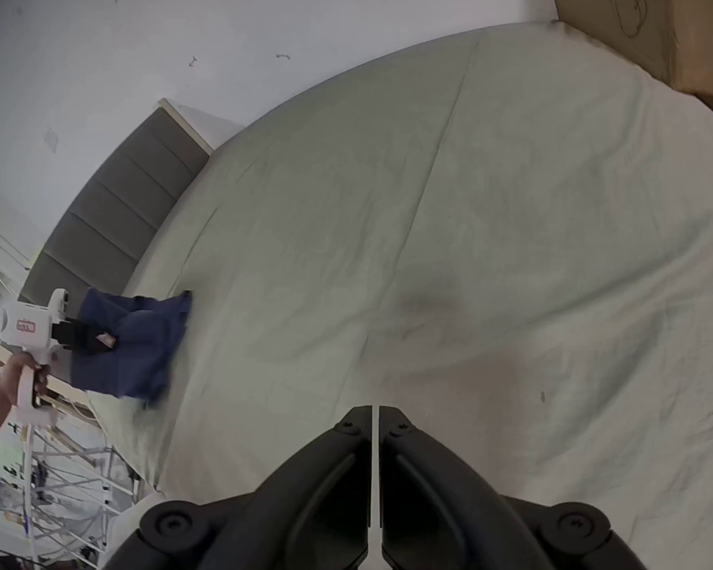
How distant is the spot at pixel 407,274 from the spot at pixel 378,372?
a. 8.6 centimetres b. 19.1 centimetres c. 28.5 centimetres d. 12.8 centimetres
a
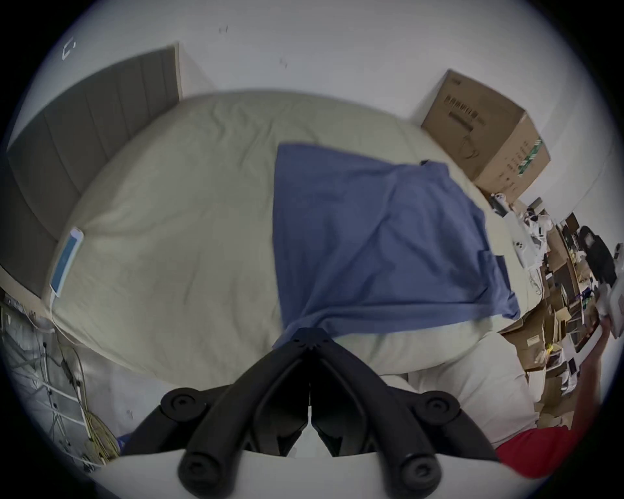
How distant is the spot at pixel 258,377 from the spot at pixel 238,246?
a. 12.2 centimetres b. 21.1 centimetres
b
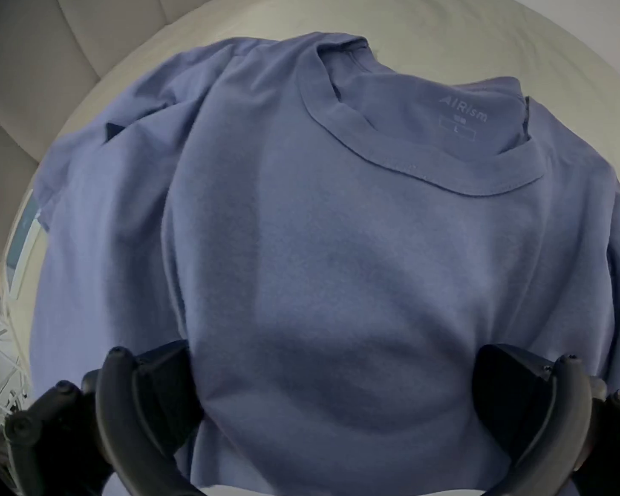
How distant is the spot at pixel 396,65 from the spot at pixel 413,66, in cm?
1.5 centimetres
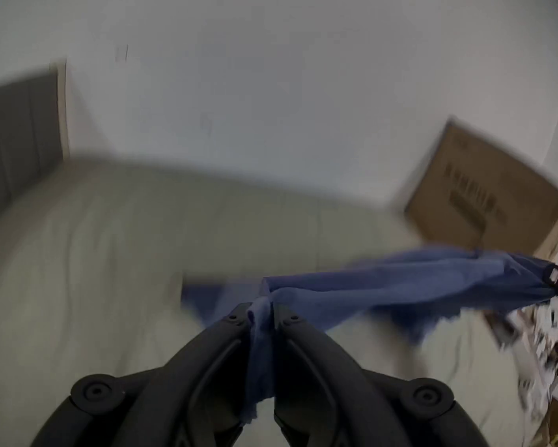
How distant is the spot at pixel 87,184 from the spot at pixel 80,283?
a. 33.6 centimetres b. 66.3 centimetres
a
